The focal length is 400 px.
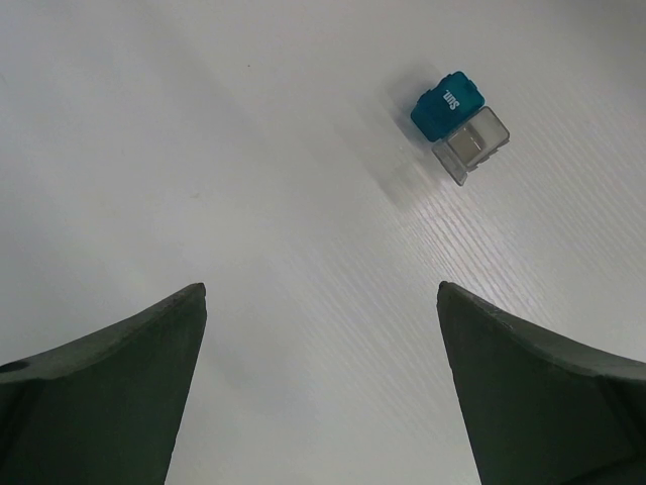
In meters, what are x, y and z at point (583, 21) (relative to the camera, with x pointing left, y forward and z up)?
(-0.190, 0.288, 0.165)

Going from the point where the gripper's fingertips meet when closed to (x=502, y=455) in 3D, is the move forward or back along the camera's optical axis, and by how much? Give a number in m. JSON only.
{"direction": "back", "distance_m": 0.056}

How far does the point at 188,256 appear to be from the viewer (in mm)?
255

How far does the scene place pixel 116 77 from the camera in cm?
25.8

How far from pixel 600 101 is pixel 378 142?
0.17 meters

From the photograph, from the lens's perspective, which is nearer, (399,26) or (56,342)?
(56,342)

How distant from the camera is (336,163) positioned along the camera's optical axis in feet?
0.87

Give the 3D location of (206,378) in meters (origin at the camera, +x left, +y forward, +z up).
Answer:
(0.077, 0.251, -0.085)

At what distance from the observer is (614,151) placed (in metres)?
0.28

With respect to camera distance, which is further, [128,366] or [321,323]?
[321,323]

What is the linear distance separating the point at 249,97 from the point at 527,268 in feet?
0.73

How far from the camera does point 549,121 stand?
0.28m

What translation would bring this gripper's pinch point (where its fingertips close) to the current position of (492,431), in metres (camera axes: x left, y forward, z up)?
(-0.044, -0.050, -0.029)

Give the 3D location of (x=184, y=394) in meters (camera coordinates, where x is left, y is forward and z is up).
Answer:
(0.047, 0.130, -0.049)

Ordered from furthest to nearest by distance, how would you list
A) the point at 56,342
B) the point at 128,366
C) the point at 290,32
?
the point at 290,32
the point at 56,342
the point at 128,366

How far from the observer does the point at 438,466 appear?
25.9 cm

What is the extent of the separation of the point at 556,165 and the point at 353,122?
0.15m

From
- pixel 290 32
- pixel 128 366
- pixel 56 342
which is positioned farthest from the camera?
pixel 290 32

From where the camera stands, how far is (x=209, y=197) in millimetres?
258

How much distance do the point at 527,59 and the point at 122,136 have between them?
28.7cm

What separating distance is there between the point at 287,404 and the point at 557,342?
0.658ft

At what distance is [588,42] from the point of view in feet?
0.94

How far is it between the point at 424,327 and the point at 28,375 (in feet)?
0.75

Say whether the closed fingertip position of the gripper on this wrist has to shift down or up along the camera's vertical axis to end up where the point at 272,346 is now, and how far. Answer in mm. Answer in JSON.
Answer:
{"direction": "down", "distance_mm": 47}

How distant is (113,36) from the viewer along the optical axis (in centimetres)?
25.9

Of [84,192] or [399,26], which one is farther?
[399,26]

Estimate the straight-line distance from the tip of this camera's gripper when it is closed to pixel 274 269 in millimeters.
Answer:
114
